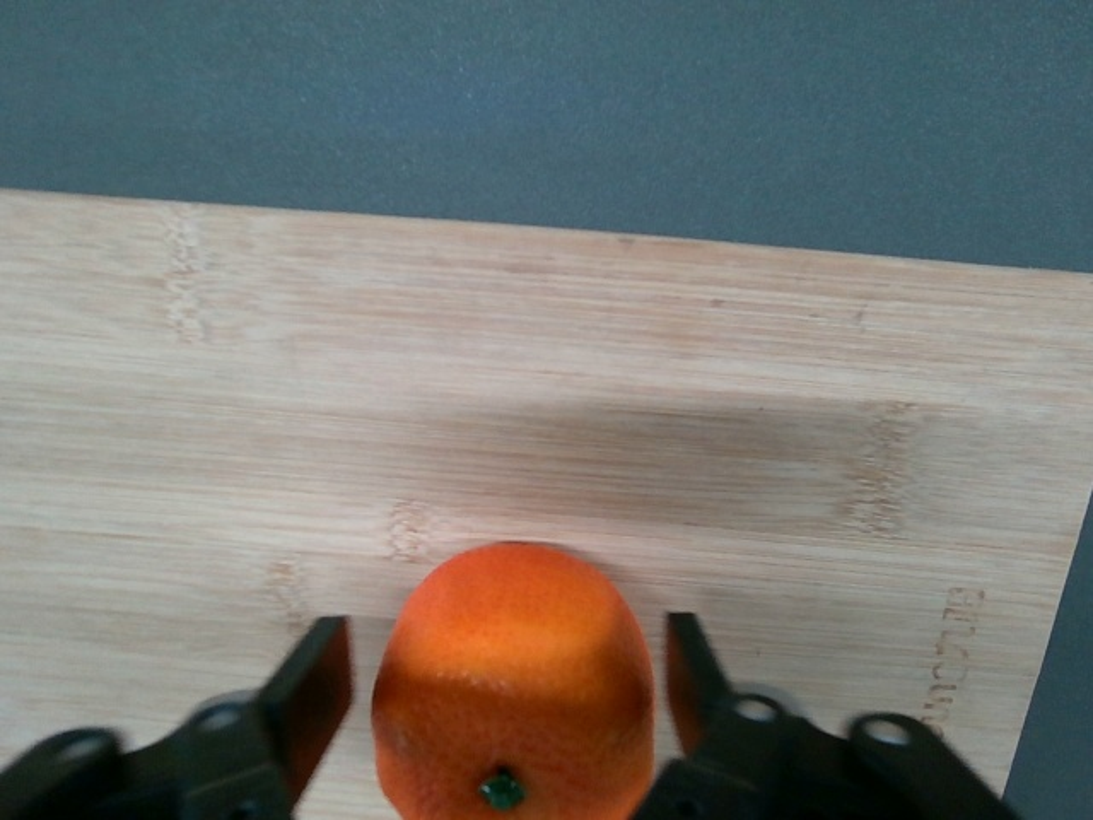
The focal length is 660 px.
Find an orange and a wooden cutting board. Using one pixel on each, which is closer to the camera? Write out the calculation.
Orange: at (513, 684), depth ≈ 13.5 cm
Wooden cutting board: at (564, 410), depth ≈ 17.2 cm
Compare the depths: 13.5 < 17.2
Answer: orange
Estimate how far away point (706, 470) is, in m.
0.174
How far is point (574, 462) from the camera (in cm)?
17.5
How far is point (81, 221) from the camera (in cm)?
16.6
